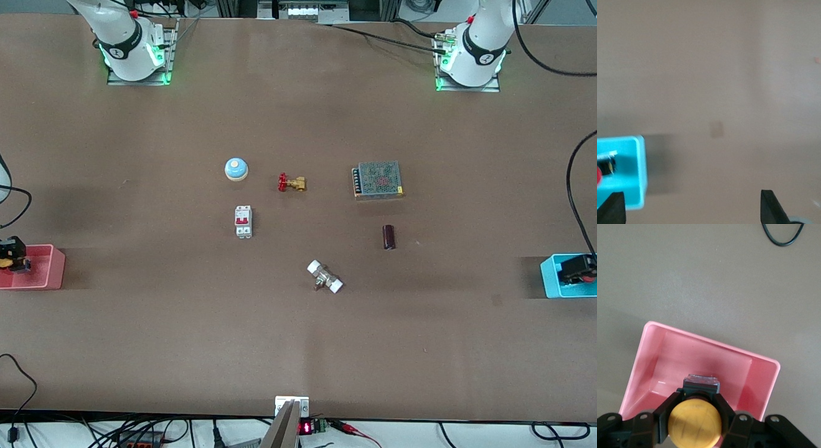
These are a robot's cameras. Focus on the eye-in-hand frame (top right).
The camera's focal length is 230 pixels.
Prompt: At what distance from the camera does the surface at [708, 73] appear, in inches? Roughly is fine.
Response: 16 in.

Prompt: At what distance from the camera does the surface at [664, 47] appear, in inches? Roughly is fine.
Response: 16 in.

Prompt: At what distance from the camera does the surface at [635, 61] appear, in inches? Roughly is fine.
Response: 16 in.

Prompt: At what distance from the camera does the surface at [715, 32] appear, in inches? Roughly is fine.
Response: 16 in.

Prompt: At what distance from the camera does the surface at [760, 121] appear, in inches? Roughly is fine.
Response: 17 in.

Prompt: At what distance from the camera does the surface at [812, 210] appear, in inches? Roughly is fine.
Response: 18 in.

